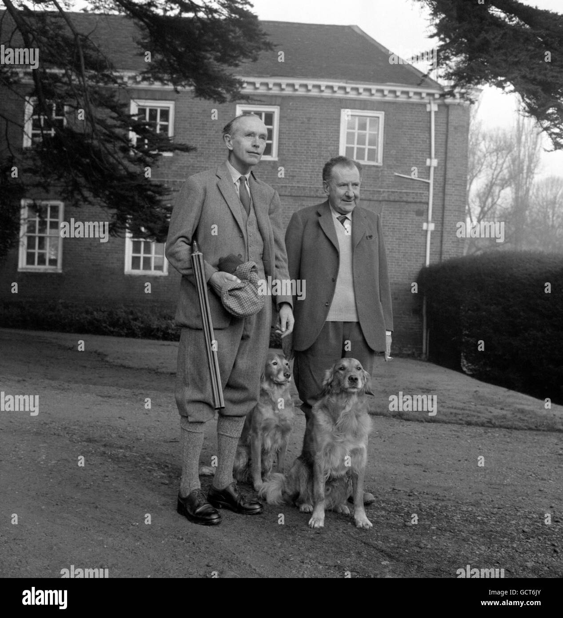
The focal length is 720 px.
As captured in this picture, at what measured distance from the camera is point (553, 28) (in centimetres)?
919

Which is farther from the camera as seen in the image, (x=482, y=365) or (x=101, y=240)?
(x=101, y=240)

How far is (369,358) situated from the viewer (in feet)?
16.8

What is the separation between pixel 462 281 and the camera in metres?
17.6

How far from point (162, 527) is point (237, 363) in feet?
3.55

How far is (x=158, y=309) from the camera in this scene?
21766 millimetres

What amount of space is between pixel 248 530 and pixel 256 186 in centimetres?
220

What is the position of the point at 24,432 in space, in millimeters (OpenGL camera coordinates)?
(-2359, -1137, -6652)

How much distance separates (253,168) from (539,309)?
10152mm

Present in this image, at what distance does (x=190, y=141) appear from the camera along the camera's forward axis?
22.1 metres

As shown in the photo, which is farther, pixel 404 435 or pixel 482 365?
pixel 482 365

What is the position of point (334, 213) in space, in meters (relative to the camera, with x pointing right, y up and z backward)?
(0.38, 0.68, -5.17)

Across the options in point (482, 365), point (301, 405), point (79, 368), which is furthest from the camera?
point (482, 365)

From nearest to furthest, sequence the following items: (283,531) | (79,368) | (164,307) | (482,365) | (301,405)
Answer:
(283,531), (301,405), (79,368), (482,365), (164,307)

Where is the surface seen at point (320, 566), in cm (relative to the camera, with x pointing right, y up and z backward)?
(21, -139, -391)

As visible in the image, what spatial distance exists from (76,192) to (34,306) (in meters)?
9.09

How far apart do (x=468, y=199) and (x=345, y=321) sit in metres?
42.6

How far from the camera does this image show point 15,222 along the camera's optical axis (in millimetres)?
16203

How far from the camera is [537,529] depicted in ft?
15.9

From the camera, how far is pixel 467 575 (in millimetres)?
3873

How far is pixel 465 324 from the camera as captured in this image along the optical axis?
1675 centimetres

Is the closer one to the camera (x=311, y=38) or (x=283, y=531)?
(x=283, y=531)
